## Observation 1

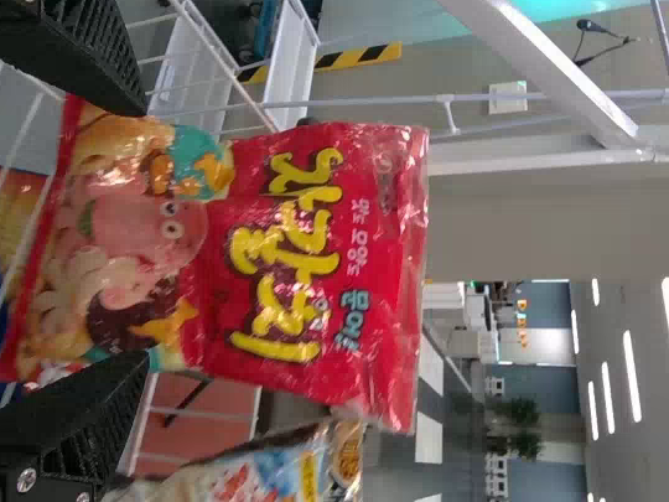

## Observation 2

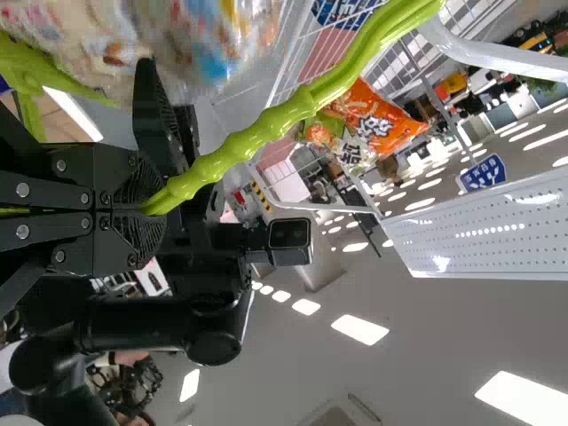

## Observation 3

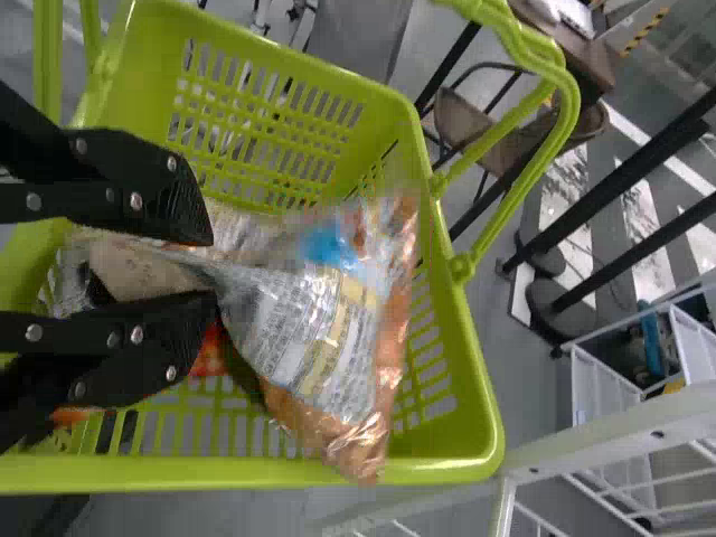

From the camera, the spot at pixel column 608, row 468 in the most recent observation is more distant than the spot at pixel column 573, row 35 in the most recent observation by 1.7 ft.
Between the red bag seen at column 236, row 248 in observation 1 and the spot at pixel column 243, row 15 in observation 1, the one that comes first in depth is the red bag seen at column 236, row 248 in observation 1.
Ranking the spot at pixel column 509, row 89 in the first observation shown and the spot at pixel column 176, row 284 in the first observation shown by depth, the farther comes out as the spot at pixel column 509, row 89 in the first observation shown.
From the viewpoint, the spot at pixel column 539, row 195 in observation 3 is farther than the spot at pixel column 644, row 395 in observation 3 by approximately 2.8 ft.
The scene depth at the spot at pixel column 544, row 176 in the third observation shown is 9.6 ft.
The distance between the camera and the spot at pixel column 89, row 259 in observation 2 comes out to 0.4 ft.
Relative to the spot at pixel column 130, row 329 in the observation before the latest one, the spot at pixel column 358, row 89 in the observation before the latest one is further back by 0.7 ft.
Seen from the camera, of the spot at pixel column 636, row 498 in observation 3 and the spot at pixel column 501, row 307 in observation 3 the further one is the spot at pixel column 501, row 307 in observation 3.
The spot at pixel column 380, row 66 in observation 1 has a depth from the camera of 6.0 ft.
